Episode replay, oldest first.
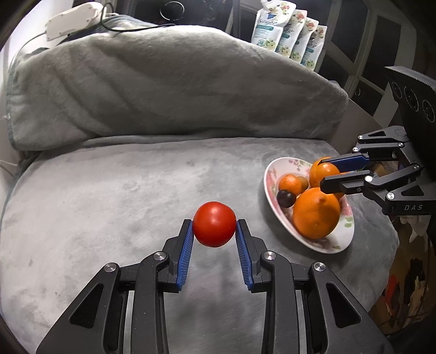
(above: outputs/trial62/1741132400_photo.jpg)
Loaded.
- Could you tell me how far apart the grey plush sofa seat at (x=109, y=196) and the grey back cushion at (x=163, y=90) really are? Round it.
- Approximately 7 in.
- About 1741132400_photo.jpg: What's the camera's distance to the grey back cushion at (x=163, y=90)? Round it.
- Depth: 8 in.
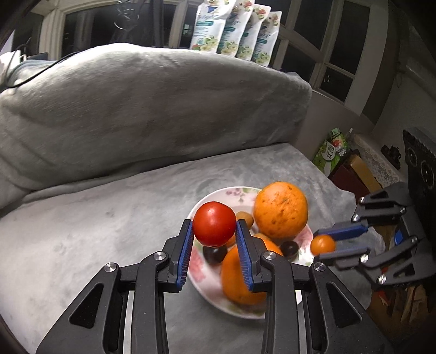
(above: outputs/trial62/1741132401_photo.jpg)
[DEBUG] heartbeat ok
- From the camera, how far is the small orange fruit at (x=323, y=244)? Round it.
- The small orange fruit at (x=323, y=244) sits about 5 in away.
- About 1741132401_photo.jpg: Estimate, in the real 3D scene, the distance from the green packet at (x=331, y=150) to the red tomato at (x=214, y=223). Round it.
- Somewhere around 30 in.
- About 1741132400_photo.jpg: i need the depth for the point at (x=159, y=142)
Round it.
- 11 in.
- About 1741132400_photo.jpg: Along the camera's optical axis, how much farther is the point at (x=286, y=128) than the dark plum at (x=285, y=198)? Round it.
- It's 7 in farther away.
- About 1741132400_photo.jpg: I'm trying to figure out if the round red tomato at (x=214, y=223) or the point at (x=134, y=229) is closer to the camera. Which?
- The round red tomato at (x=214, y=223) is nearer.
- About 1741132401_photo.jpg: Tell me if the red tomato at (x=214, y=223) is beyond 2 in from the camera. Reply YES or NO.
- YES.
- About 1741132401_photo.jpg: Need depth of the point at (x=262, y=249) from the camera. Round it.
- I'd estimate 3 in.
